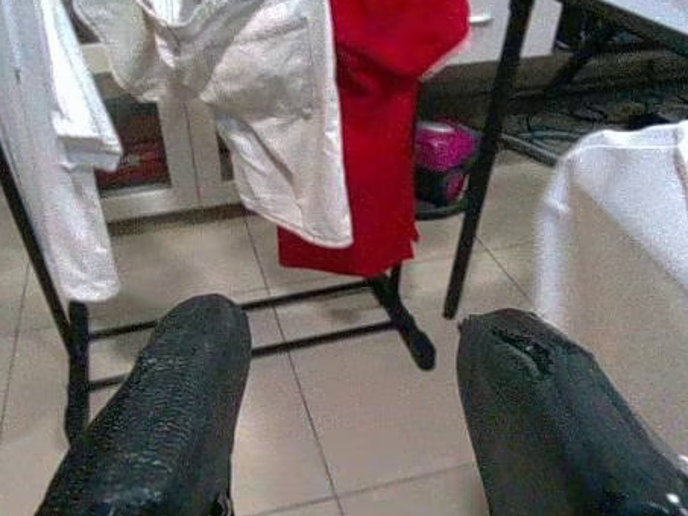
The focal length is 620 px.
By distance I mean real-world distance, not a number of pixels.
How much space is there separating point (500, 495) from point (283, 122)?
821mm

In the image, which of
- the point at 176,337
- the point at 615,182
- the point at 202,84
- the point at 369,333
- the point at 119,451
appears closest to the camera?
the point at 119,451

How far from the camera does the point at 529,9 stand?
848mm

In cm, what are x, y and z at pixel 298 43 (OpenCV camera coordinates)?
(-5.8, -26.7, 77.6)

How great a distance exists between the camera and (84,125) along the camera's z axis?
28.00 inches

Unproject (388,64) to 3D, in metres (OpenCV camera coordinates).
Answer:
(0.056, -0.252, 0.821)

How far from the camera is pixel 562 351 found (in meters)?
0.078

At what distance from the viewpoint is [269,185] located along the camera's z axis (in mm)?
941

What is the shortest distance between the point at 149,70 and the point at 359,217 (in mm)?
371

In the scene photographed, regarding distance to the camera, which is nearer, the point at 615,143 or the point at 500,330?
the point at 500,330

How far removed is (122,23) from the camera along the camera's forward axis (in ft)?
2.628

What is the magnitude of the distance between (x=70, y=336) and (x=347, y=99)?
629 millimetres

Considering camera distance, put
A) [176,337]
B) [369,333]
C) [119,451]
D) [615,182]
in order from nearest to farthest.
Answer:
[119,451] < [176,337] < [615,182] < [369,333]

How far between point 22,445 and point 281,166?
636mm

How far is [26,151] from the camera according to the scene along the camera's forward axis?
0.812 meters

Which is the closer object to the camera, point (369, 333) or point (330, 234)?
point (330, 234)

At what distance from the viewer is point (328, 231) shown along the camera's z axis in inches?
35.82

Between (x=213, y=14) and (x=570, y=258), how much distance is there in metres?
0.565

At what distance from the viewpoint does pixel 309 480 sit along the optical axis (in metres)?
0.949

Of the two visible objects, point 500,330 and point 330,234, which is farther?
point 330,234

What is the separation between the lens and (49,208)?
0.843 meters

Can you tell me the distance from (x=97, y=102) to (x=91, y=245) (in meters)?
0.230

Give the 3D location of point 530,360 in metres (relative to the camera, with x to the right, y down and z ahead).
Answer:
(0.023, 0.013, 0.077)
